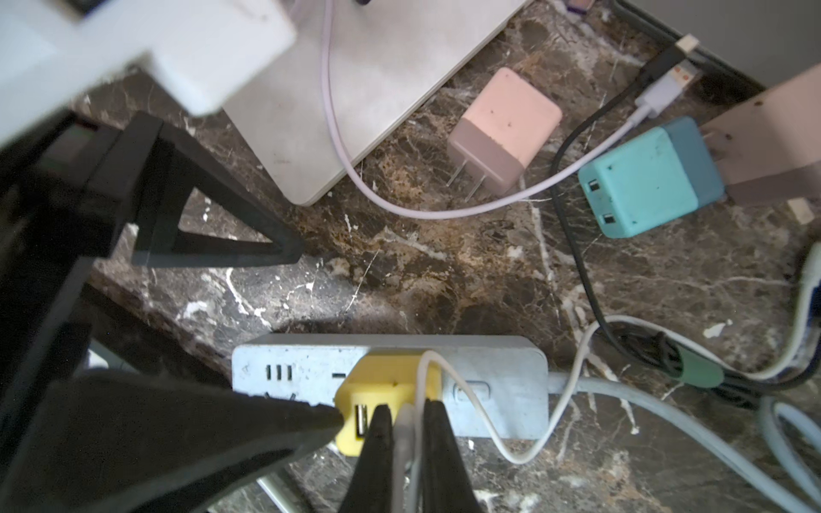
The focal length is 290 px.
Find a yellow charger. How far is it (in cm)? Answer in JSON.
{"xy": [380, 381], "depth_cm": 11.3}
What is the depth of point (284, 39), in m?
0.061
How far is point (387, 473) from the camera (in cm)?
6.8
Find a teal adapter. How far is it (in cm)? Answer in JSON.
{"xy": [651, 180], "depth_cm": 13.6}
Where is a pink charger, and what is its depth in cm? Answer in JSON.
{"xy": [503, 131], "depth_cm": 14.4}
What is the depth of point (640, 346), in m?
0.148
